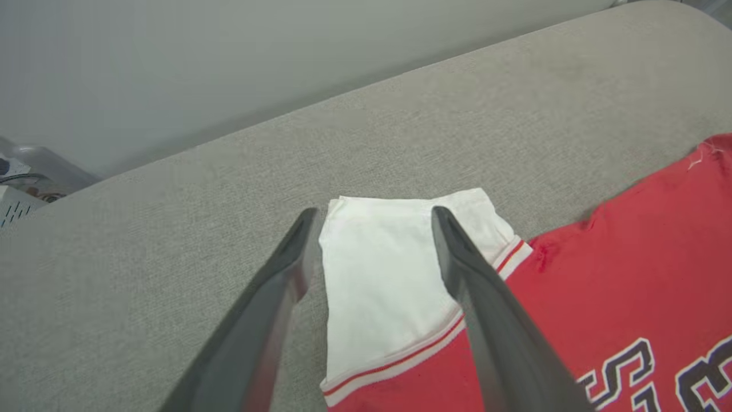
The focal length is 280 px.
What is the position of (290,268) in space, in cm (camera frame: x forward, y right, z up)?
(8.1, -2.1, -2.1)

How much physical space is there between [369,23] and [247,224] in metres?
0.347

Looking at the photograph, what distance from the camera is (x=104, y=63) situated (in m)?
0.310

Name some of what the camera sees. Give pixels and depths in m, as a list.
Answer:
- garment (389,281): 0.188 m

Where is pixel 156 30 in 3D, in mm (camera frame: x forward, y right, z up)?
(302, -234, 188)

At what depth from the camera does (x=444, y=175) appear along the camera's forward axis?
22.3 centimetres

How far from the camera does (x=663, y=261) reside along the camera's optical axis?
0.191m

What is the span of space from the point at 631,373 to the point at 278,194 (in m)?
0.260

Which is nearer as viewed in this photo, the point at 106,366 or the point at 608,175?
the point at 106,366

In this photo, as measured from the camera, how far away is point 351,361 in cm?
16.8

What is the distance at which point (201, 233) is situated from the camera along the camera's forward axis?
20.1 centimetres

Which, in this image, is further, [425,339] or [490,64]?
[490,64]

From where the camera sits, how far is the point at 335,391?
16.2 cm

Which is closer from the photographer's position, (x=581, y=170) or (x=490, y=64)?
(x=581, y=170)

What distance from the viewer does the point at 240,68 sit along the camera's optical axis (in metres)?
0.385

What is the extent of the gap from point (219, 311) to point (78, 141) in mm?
406

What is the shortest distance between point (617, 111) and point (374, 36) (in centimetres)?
32.3

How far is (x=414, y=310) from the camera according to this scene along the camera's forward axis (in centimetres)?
18.1
